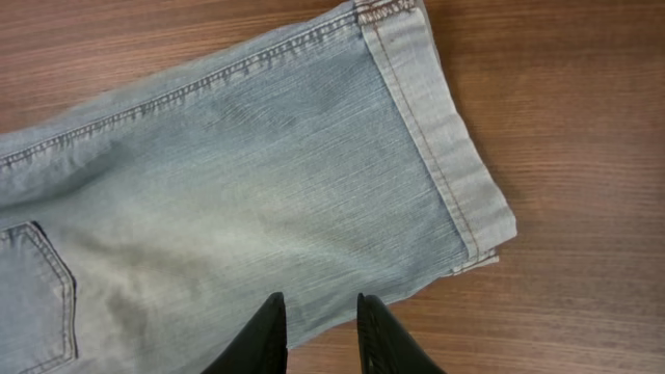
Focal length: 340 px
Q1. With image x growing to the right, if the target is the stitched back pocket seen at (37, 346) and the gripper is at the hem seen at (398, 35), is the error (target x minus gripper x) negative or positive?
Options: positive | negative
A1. negative

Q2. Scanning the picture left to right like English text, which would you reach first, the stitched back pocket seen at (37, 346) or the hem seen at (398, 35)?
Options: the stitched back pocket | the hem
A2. the stitched back pocket

